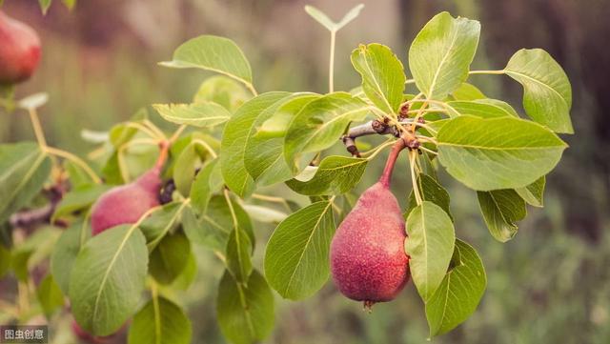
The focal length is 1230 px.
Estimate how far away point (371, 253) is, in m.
0.668
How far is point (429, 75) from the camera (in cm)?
70.7
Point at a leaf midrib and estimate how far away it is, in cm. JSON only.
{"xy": [502, 148], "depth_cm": 63.9}
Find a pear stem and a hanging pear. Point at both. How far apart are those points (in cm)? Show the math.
Pear stem: at (392, 162), depth: about 70.3 cm
Hanging pear: at (373, 244), depth: about 66.9 cm
Difference in the image plane: about 4.7 cm
Depth difference = 70.3 - 66.9 = 3.4 cm
Distance = sqrt(difference in the image plane^2 + depth difference^2) = sqrt(4.7^2 + 3.4^2) = 5.8 cm
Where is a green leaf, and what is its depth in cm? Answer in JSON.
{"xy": [498, 151], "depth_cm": 64.1}
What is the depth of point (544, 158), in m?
0.623
